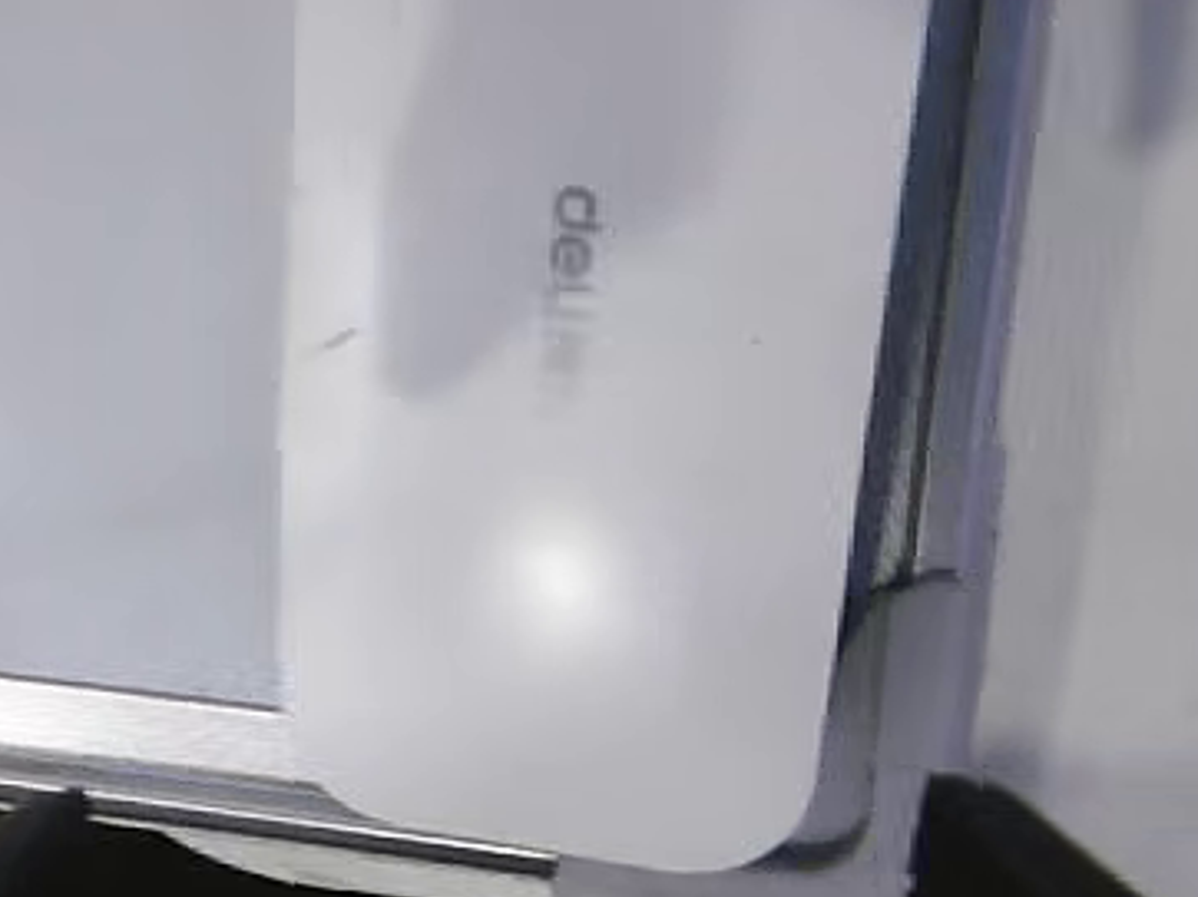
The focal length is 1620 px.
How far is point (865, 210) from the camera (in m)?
0.156
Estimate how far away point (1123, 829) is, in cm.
21.3
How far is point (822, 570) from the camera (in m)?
0.168
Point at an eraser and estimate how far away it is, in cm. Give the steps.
Position in the image: (587, 378)
Endpoints: (288, 305), (876, 348)
Size in the image = √((876 - 288)² + (348 - 305)²) = 590 px
True size ≈ 6.0 cm
Distance = focal length · true size / size in the image = 1620 · 6.0 / 590 = 16.5 cm
